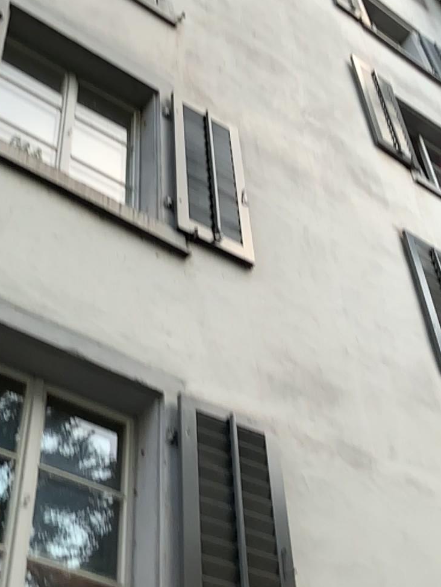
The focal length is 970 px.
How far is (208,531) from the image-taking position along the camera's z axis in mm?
4049

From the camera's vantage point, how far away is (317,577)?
434cm

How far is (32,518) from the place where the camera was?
3.80 meters

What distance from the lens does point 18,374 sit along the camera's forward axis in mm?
4207

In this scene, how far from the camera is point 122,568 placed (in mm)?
3883

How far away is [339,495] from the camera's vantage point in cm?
479

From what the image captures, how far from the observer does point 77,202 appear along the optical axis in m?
4.97

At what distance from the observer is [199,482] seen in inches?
165

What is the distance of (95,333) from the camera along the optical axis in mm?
4395
